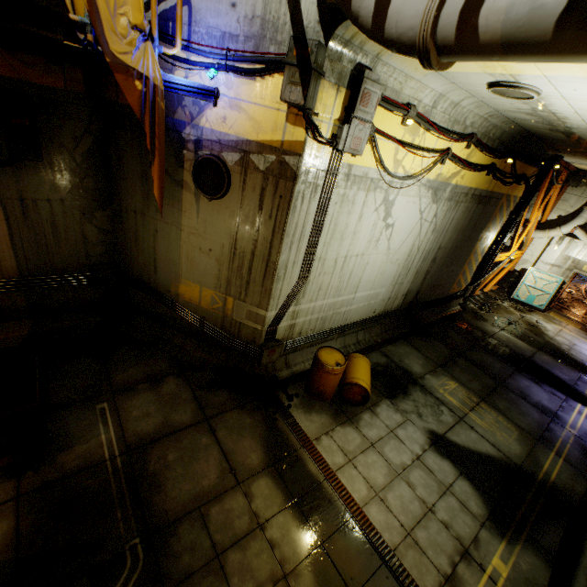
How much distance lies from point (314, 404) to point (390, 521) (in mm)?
2689

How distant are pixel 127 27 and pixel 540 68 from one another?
570 cm

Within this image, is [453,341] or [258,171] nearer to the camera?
[258,171]

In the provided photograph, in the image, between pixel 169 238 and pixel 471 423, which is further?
pixel 471 423

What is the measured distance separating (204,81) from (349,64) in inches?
97.3

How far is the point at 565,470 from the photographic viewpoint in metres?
7.30

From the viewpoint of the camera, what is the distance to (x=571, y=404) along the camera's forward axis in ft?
31.9

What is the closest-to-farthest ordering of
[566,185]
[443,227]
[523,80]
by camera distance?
1. [523,80]
2. [443,227]
3. [566,185]

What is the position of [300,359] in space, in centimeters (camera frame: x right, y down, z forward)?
(20, 187, 838)

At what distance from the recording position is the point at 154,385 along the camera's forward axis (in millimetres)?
6730

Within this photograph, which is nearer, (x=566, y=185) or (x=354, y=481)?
(x=354, y=481)

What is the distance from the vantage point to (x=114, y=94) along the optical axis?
18.6ft

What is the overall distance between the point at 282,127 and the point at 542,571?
9.07 m

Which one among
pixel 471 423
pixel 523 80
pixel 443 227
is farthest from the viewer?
pixel 443 227

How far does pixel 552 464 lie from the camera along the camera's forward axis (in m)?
7.39

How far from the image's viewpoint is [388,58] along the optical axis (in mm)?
4863

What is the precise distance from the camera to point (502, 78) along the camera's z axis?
15.5 ft

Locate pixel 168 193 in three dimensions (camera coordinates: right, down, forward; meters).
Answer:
(-2.65, -2.10, 6.20)

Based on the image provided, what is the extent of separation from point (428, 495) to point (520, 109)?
8.41 metres

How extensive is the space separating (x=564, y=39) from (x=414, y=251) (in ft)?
24.6

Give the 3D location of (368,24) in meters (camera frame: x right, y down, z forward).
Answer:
(0.77, -2.76, 3.01)

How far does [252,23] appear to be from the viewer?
4500 millimetres

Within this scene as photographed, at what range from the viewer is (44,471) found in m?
4.85
